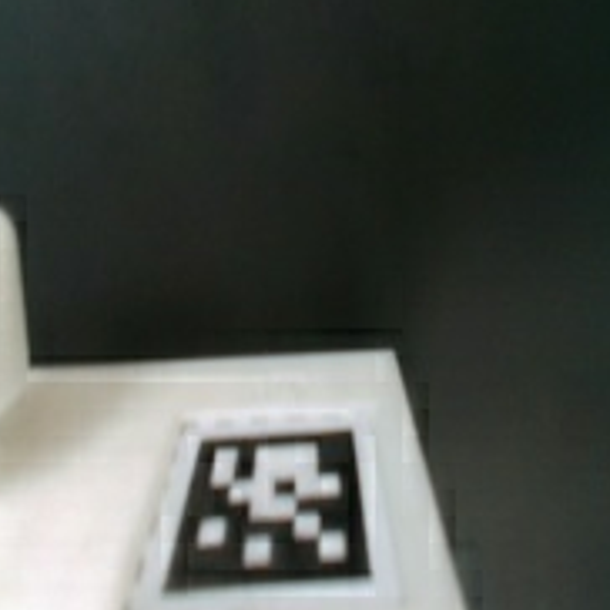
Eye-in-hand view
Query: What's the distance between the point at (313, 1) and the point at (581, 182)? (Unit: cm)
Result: 5.5 centimeters
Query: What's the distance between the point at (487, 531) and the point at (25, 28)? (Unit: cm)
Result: 10.2 centimeters
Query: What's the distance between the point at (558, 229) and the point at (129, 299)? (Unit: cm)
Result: 8.2 centimeters
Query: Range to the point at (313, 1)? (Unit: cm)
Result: 9.2 centimeters
